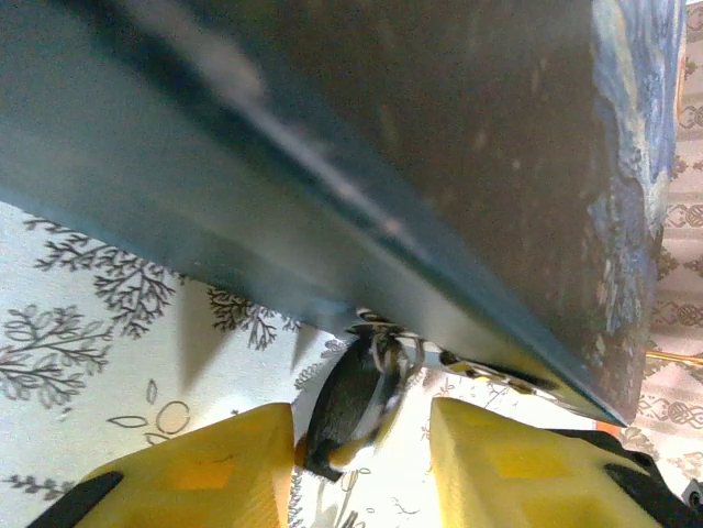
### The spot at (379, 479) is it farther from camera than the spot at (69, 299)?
yep

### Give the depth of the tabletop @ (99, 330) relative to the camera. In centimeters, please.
The scene depth at the tabletop @ (99, 330) is 8.0 centimeters.

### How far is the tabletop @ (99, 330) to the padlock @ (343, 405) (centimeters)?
The distance of the tabletop @ (99, 330) from the padlock @ (343, 405) is about 5.0 centimeters.

